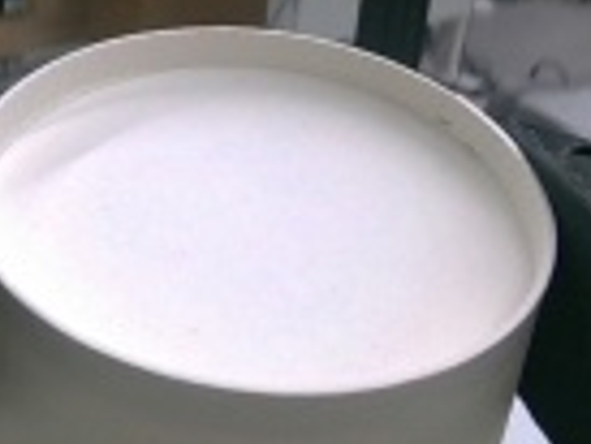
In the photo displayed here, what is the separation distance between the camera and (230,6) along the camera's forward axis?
107.85 inches

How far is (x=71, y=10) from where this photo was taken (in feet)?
9.624

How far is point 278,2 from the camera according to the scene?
236.5cm

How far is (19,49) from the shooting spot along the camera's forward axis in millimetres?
2863

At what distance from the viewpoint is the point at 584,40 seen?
3572mm

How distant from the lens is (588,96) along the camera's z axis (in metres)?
2.147

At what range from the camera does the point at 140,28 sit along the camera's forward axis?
2.602 meters
